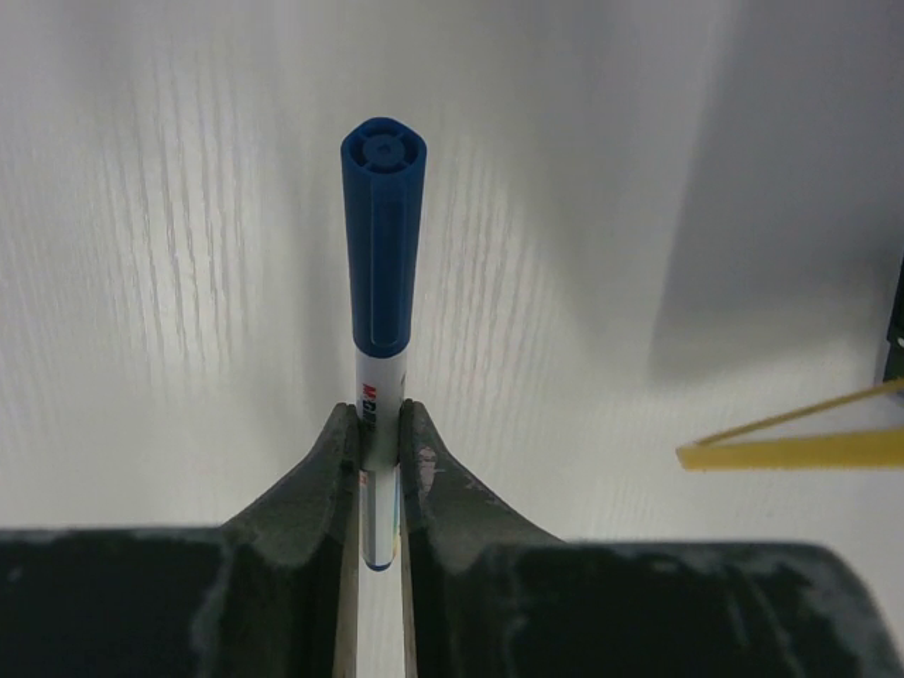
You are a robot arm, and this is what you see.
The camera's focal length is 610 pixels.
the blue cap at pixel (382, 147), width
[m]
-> 0.011 m
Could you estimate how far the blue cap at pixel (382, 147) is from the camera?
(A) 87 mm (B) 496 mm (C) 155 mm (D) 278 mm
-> A
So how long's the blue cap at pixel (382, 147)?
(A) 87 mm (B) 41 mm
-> B
